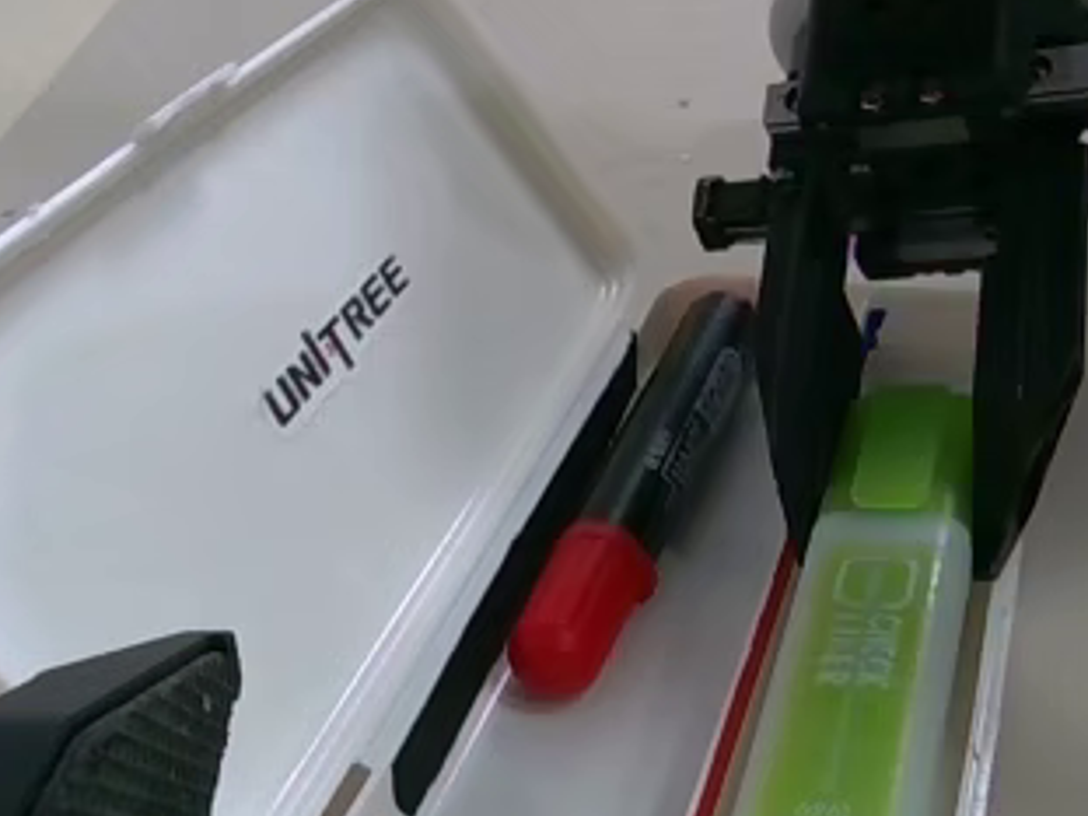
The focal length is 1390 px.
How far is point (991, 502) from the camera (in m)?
0.223
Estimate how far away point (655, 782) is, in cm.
21.2
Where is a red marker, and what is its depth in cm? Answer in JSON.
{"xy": [638, 474], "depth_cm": 25.5}
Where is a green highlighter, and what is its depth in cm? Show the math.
Location: (862, 709)
Opposite edges: (773, 671), (949, 701)
Size in pixels = √((949 − 773)² + (701 − 671)²) = 179 px
Actual size ≈ 2.6 cm
Distance from the camera = focal length × actual size ÷ size in pixels = 1390 × 2.6 ÷ 179 = 20.2 cm
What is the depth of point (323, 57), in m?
0.244
